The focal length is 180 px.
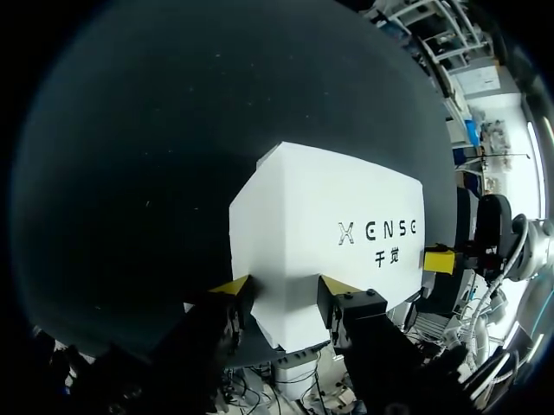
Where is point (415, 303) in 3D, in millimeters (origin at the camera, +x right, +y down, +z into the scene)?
(886, 616, 897)

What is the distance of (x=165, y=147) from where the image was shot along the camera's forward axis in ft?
0.36

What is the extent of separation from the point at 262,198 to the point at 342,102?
15.9 cm

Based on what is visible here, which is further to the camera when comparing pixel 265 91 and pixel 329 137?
pixel 329 137

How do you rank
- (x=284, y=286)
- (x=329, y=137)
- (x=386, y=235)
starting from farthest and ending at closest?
(x=329, y=137)
(x=386, y=235)
(x=284, y=286)

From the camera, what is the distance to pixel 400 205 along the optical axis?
0.516 ft

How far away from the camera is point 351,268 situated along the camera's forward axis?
4.88 inches

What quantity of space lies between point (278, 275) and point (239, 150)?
0.10 meters

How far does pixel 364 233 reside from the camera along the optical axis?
132mm

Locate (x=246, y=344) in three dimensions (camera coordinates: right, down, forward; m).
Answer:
(-0.037, 0.125, 0.139)

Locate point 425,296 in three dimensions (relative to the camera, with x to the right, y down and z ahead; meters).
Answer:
(1.014, 0.596, 0.926)

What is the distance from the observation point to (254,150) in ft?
0.46

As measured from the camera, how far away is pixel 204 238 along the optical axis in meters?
0.12

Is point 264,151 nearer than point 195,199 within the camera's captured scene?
No

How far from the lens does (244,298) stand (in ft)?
0.31

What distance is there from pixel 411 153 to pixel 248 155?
27.1cm

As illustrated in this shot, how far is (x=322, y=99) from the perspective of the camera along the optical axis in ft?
0.54

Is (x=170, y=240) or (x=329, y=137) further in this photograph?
(x=329, y=137)

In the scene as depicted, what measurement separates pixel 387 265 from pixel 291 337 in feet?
0.35

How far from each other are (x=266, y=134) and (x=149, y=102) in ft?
0.36

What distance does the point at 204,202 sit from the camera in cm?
12.5

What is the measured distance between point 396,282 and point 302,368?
92.0cm

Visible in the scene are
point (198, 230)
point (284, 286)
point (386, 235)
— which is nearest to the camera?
point (284, 286)
